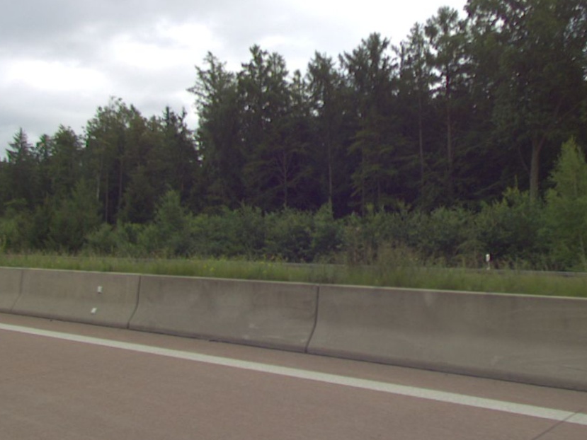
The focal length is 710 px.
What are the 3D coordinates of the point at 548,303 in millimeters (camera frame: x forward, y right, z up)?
(6789, 2460, -786)

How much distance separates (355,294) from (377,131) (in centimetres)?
7139

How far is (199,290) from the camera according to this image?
32.6 ft

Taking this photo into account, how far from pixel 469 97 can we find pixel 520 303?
72061mm

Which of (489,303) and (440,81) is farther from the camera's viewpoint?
(440,81)

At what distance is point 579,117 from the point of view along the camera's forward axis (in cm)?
6342

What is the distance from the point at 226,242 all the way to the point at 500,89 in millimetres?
28540

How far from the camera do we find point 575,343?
6572 millimetres

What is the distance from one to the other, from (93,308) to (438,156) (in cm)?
6859

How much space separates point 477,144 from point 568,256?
35.1 m

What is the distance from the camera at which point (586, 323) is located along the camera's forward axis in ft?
21.4

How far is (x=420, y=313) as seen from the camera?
764 cm

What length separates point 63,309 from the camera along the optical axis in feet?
39.2

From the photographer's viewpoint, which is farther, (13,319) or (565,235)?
(565,235)

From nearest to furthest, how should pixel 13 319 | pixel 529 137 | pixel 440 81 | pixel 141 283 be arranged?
pixel 141 283 < pixel 13 319 < pixel 529 137 < pixel 440 81

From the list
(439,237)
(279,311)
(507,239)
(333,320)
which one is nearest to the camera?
(333,320)

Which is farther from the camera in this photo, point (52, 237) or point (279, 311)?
point (52, 237)

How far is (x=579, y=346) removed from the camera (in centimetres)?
652

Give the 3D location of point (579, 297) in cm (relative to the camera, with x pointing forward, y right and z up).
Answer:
(662, 269, -71)

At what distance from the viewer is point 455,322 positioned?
24.2 ft

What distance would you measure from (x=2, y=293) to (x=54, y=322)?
226 cm

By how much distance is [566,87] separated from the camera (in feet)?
198

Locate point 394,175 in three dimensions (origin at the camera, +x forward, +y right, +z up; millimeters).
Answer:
(75546, 10825, 4663)
